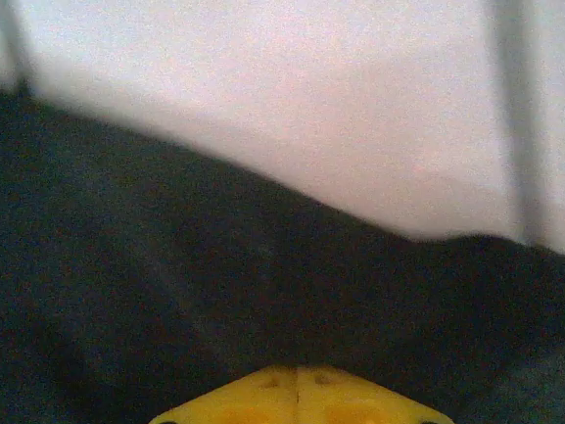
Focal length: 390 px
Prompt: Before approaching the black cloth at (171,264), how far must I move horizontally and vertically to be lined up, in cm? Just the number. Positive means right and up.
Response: [-3.0, 2.6]

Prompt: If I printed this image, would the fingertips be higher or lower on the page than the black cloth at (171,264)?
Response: lower

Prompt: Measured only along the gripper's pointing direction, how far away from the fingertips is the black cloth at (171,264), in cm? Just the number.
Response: 1.1

